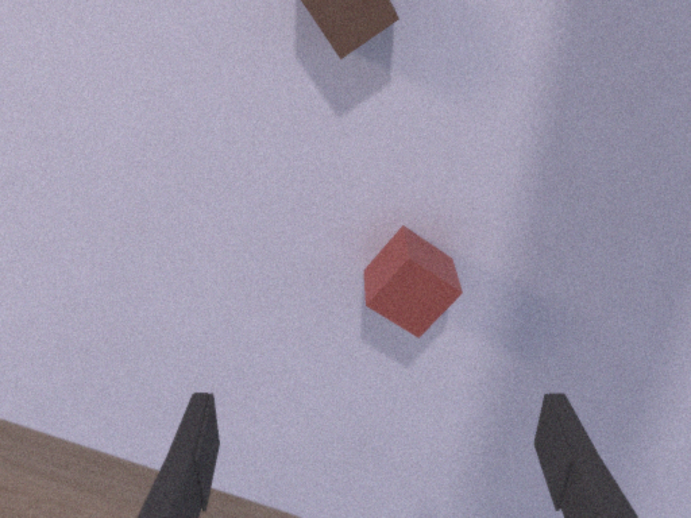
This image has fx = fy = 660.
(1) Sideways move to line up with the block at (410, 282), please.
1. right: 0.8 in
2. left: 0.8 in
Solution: 1.
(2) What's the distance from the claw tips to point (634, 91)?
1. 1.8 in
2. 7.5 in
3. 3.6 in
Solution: 2.
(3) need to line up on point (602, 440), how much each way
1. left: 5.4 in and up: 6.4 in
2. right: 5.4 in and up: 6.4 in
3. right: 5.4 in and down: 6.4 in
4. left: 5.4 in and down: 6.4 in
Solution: 3.
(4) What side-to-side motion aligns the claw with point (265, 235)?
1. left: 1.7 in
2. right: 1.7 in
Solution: 1.
